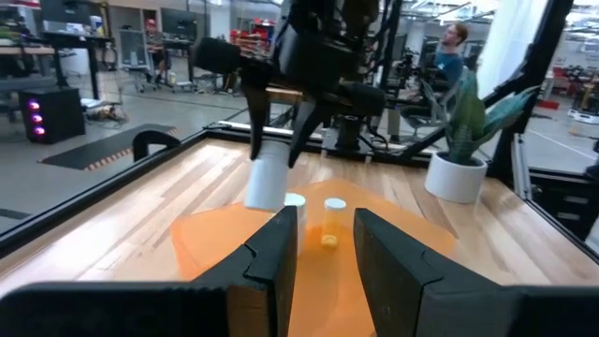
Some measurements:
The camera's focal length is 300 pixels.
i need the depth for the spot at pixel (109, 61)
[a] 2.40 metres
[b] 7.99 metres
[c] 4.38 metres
c
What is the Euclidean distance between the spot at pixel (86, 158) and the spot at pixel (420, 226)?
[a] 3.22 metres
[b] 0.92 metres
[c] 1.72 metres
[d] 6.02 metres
a
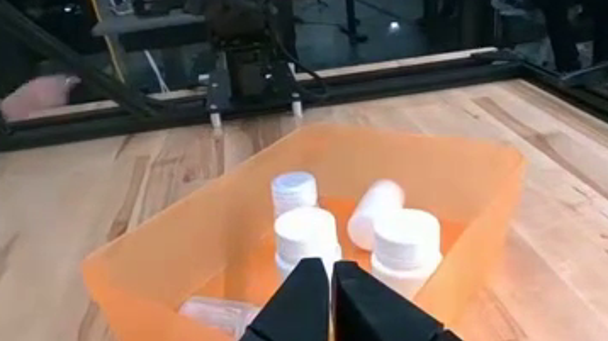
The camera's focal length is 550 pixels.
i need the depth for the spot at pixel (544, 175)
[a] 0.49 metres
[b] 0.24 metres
a
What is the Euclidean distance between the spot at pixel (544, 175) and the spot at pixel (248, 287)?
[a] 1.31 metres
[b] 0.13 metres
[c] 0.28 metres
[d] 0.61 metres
c
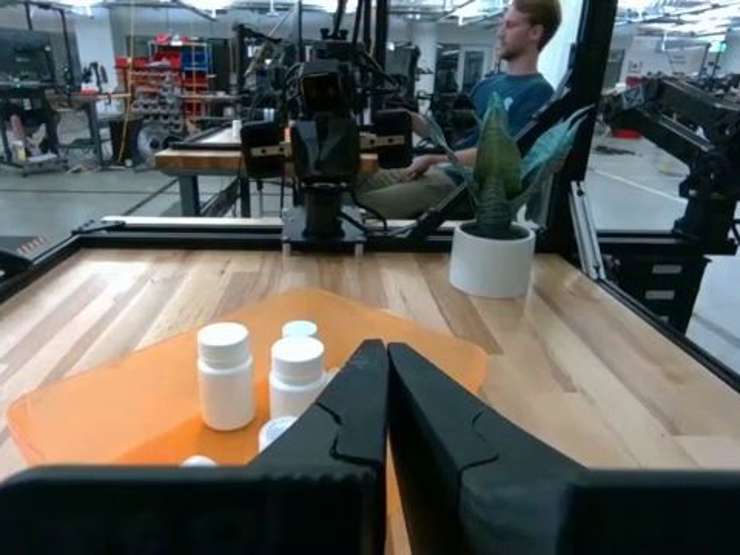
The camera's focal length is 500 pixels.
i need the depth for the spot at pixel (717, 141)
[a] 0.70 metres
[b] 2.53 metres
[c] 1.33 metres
a
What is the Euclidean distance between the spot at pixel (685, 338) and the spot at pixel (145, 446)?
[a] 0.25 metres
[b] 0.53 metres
b
